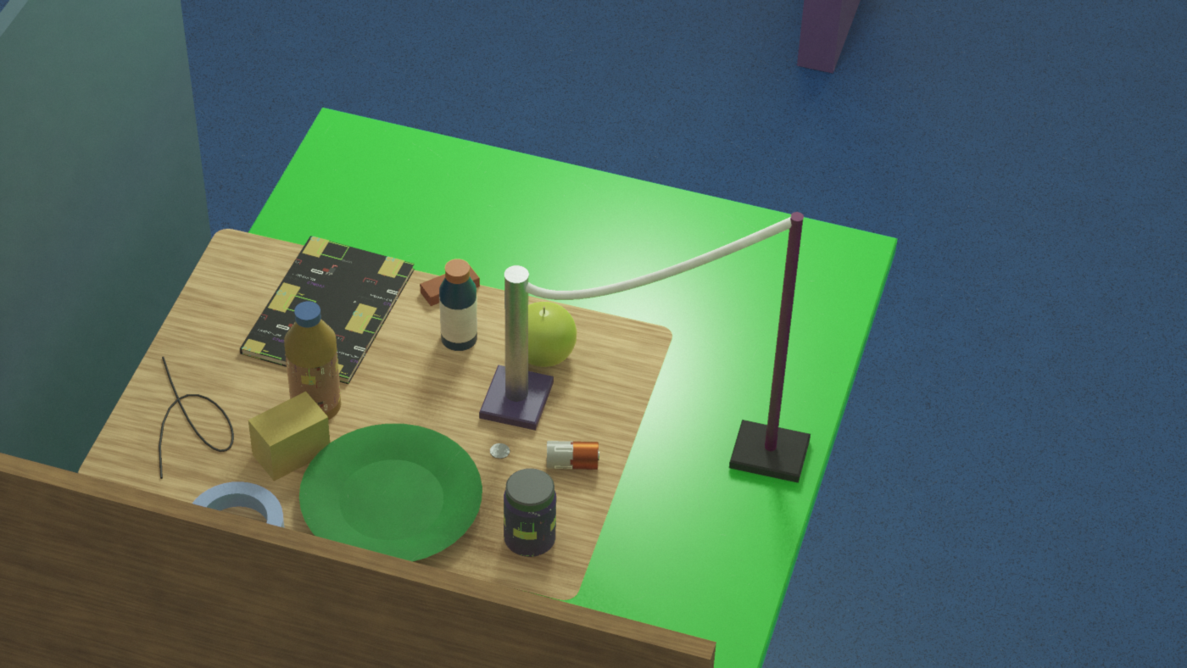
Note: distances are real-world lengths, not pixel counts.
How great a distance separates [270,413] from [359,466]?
0.12 metres

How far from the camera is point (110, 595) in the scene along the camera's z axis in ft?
7.61

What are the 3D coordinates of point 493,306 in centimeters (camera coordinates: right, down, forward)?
(-12.7, -3.5, 303.8)

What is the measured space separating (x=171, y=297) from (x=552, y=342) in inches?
31.13

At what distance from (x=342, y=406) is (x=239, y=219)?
1611mm

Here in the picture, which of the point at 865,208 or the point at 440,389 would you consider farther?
the point at 865,208

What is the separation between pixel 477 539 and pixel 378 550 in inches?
4.58

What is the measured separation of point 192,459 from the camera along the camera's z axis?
2854mm

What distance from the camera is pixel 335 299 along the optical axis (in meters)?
3.03

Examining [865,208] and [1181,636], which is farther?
[865,208]

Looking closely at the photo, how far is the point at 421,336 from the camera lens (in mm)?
2999

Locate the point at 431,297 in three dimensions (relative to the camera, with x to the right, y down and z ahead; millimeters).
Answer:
(-204, -46, 3024)

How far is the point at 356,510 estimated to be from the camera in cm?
280.0

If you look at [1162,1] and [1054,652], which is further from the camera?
[1162,1]

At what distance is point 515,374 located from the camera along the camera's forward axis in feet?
9.42

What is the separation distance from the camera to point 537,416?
2893 millimetres

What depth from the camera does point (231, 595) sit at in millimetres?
2255
